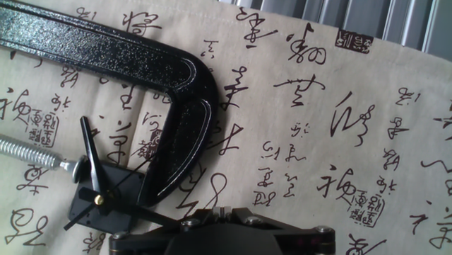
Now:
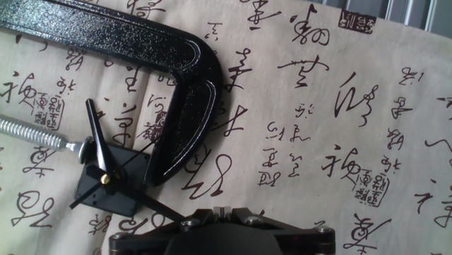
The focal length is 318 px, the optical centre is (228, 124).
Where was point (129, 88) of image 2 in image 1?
[124, 106]
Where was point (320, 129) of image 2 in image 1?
[316, 148]
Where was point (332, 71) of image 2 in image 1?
[329, 91]
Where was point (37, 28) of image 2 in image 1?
[31, 45]
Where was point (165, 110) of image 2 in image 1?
[160, 128]
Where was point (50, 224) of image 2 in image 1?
[44, 243]
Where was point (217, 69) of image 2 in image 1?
[213, 87]
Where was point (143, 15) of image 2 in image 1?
[139, 32]
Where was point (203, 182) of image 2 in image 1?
[197, 201]
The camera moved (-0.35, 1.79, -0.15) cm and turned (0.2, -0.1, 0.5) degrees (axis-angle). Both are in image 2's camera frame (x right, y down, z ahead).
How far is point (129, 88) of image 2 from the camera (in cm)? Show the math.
Same point in image 1: (124, 106)
Lens distortion: small
Without the rotation = (124, 106) rotated by (-0.2, 0.1, -0.5) degrees = (124, 108)
Parallax in y = 108 - 88 = 20 px
Pixels from centre = 108 - 124 = -16 px
Depth = (focal length · move down - pixels from centre · move ahead) / parallax = (318 · 1.79 - (-16) · (-0.15)) / 20 = (569.22 - 2.4) / 20 = 566.82 / 20 = 28.3 cm
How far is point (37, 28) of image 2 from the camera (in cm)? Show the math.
Same point in image 1: (31, 45)
Lens distortion: small
Without the rotation = (31, 45) rotated by (-0.2, 0.1, -0.5) degrees = (31, 48)
Parallax in y = 48 - 28 = 20 px
Pixels from centre = 48 - 124 = -76 px
Depth = (focal length · move down - pixels from centre · move ahead) / parallax = (318 · 1.79 - (-76) · (-0.15)) / 20 = (569.22 - 11.4) / 20 = 557.82 / 20 = 27.9 cm
